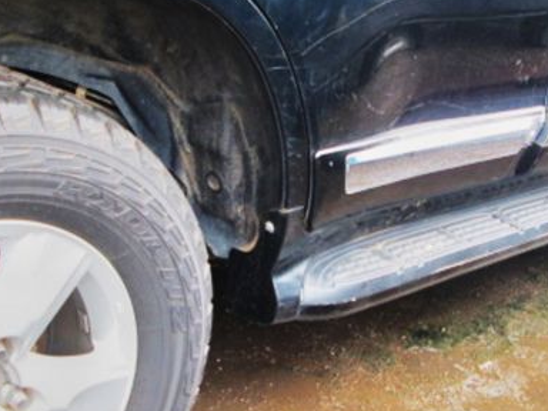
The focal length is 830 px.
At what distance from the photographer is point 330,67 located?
1.57 meters

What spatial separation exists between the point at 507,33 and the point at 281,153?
2.07ft

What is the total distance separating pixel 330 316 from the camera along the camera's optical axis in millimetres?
1759

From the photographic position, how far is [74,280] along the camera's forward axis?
1320 mm

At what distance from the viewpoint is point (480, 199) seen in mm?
2146

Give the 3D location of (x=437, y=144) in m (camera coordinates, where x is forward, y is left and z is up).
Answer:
(1.86, -0.37, 0.14)

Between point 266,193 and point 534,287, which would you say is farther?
point 534,287

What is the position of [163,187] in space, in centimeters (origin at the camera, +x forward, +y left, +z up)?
(141, 19, 3)

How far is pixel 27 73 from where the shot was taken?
1554 mm

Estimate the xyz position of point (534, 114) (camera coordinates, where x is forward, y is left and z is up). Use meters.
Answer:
(2.08, -0.65, 0.23)

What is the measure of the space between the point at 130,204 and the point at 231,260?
0.46 meters

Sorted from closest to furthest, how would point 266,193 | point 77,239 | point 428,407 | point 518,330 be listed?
point 77,239, point 266,193, point 428,407, point 518,330

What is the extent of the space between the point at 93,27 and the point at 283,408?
3.48ft

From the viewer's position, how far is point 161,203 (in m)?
1.40

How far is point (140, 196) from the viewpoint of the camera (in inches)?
53.5

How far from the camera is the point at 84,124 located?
4.32ft

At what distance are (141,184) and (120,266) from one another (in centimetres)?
14

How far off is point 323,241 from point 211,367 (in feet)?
1.94

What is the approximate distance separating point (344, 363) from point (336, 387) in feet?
0.37

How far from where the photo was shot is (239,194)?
5.58ft

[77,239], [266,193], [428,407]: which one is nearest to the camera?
[77,239]

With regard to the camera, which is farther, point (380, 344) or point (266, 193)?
point (380, 344)

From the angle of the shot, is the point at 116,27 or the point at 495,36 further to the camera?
the point at 495,36
